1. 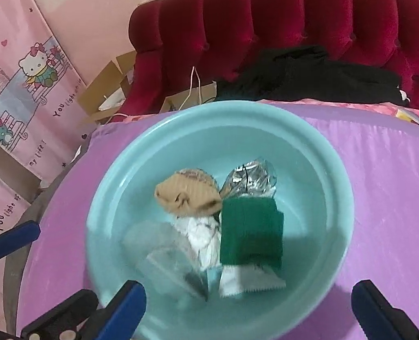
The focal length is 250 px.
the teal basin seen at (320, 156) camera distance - 22 cm
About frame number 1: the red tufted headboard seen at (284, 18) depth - 75 cm
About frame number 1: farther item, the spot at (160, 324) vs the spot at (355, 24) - the spot at (355, 24)
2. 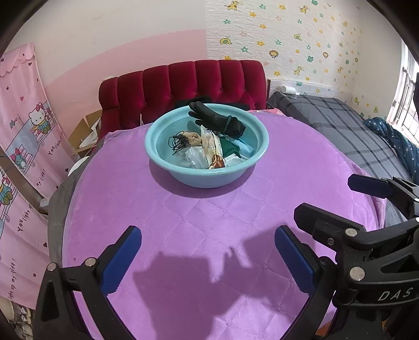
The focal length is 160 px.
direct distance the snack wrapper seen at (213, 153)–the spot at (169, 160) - 9 cm
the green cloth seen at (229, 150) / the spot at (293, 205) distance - 19 cm
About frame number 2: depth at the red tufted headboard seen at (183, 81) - 93 cm
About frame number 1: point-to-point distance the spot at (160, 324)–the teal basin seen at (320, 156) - 21 cm
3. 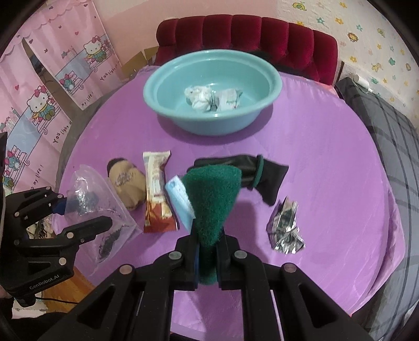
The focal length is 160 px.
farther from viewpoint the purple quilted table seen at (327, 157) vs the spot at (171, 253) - the purple quilted table seen at (327, 157)
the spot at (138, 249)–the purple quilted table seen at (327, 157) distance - 39 cm
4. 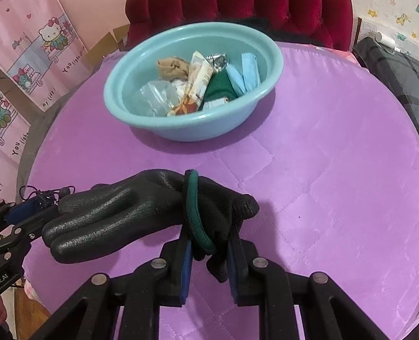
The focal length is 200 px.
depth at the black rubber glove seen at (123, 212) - 11 cm
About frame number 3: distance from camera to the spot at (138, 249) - 24 cm
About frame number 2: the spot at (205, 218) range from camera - 31 cm
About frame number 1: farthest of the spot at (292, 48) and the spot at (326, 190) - the spot at (292, 48)
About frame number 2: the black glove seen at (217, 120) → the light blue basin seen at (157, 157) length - 18 cm
